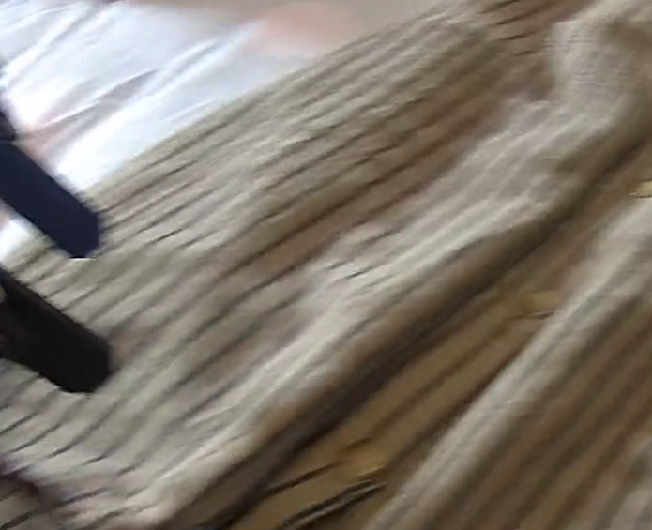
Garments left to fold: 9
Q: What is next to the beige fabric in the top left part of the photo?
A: A shiny white surface is next to the beige fabric there.
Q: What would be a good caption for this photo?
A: A blurry close-up of a gripper's dark fingers near a rumpled beige knit fabric.
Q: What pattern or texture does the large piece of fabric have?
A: Ribbed, with raised lines
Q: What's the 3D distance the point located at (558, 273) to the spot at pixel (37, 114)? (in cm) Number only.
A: 29.1
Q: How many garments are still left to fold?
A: There are 9 garments left to fold.
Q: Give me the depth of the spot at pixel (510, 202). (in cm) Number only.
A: 28.4
